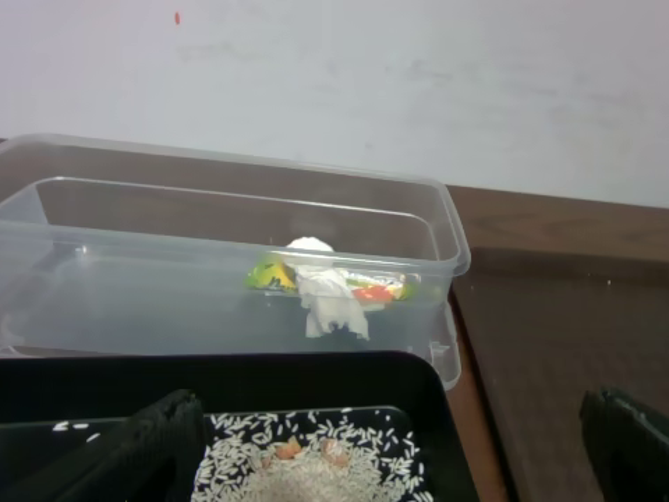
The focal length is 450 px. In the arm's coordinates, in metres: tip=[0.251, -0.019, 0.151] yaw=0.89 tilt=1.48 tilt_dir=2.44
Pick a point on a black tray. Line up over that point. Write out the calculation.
Black tray: pixel (17, 391)
Where the gripper would land: below the picture
Gap right in the picture: about -0.177 m
Gap up in the picture: about 0.100 m
Picture right, in the arm's axes = (cos(yaw), sin(yaw)) = (cos(0.89), sin(0.89)) = (0.629, 0.777)
Picture up, in the arm's axes = (-sin(yaw), cos(yaw)) = (-0.777, 0.629)
Move = gap right * picture right + gap up * picture up = -0.177 * (0.629, 0.777) + 0.100 * (-0.777, 0.629) = (-0.189, -0.075) m
Goal = tip + move = (0.251, -0.019) + (-0.189, -0.075) = (0.062, -0.094) m
Length of the move = sqrt((-0.189)^2 + (-0.075)^2) = 0.203 m
Lined up before the move (within 0.02 m)? 0.203 >= 0.02, so no
